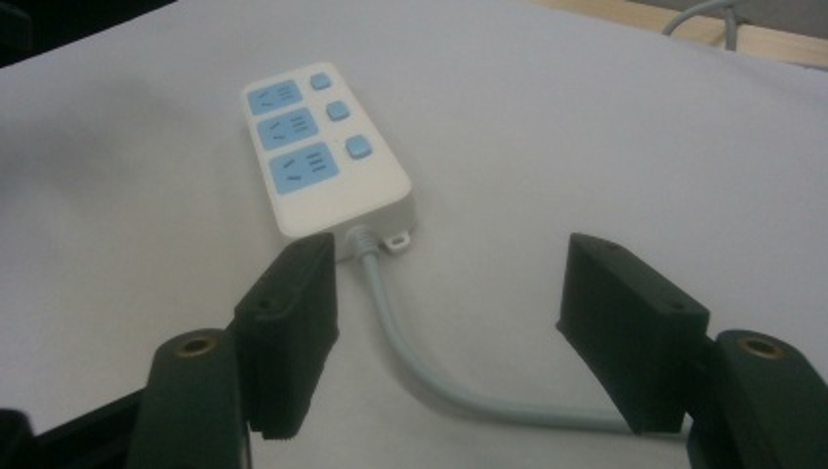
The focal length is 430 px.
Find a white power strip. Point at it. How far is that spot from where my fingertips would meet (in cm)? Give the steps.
Where the fingertips would meet: pixel (446, 259), depth: about 11.2 cm
White power strip: pixel (336, 182), depth: about 22.5 cm
Ahead = object depth - fingertip depth = 22.5 - 11.2 = 11.3 cm
Right of the fingertips: about -4.9 cm
Down from the fingertips: about -3.4 cm
Straight-line distance = sqrt(ahead^2 + right^2 + down^2) = sqrt(11.3^2 + (-4.9)^2 + (-3.4)^2) = 12.8 cm
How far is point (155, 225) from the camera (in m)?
0.26
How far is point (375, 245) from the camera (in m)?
0.21
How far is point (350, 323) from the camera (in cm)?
20.5
